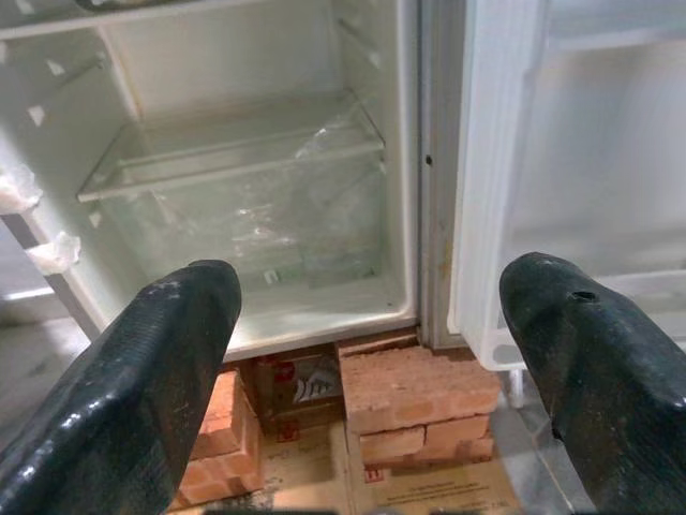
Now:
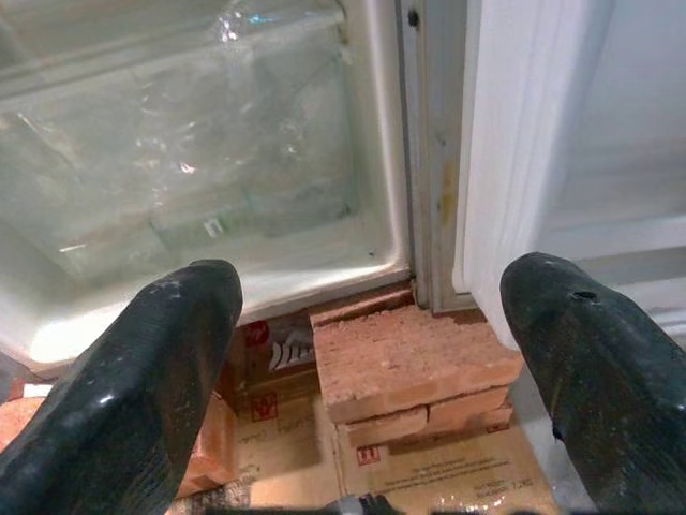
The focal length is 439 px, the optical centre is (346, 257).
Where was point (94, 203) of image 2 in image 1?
[194, 251]
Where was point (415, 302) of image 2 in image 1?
[419, 343]
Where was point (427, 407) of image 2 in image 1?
[424, 426]
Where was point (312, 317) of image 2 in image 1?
[340, 349]
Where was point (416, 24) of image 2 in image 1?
[430, 163]
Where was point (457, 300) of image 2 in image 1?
[451, 340]
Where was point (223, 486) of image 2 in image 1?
[250, 493]
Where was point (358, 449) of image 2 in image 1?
[366, 469]
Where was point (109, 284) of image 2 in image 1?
hidden
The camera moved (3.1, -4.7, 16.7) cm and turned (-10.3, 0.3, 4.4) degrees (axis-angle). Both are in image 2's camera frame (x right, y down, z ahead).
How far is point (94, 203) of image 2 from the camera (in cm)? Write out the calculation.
Match in image 1: (194, 251)
Lens distortion: small
Without the rotation = (194, 251) rotated by (10.3, -0.3, -4.4) degrees = (186, 183)
Disparity in x = 186 - 94 = 92 px
Pixels from centre = 186 - 346 = -160 px
Depth = (focal length * move right - pixels from centre * move ahead) / disparity = (439 * 3.1 - (-160) * 16.7) / 92 = (1360.9 - (-2672)) / 92 = 4032.9 / 92 = 43.8 cm
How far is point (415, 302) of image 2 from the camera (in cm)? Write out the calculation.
Match in image 1: (419, 343)
Lens distortion: small
Without the rotation = (419, 343) rotated by (10.3, -0.3, -4.4) degrees = (419, 257)
Disparity in y = 257 - 302 = -45 px
Pixels from centre = 257 - 257 = 0 px
Depth = (focal length * move down - pixels from centre * move ahead) / disparity = (439 * (-4.7) - 0 * 16.7) / (-45) = (-2063.3 - 0) / (-45) = -2063.3 / (-45) = 45.9 cm
